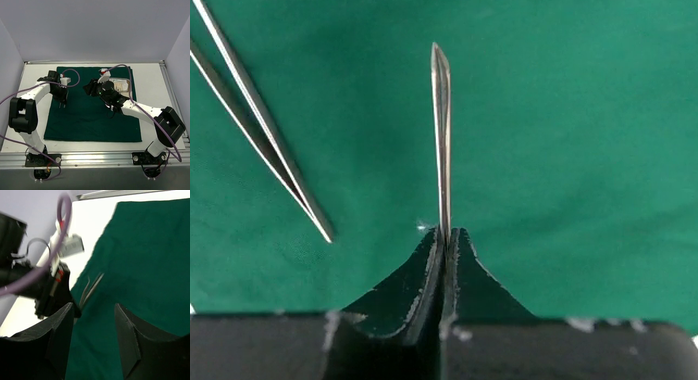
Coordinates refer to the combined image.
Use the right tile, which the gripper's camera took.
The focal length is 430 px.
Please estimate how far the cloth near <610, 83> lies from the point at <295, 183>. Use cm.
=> Roughly 14.4 centimeters
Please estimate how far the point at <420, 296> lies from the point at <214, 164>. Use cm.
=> Roughly 11.9 centimeters
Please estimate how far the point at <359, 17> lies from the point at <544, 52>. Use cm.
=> Roughly 7.5 centimeters
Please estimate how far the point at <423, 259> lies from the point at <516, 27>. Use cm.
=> Roughly 10.6 centimeters
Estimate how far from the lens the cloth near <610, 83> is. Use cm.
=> Roughly 19.0 centimeters
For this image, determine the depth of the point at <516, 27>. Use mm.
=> Roughly 168 millimeters
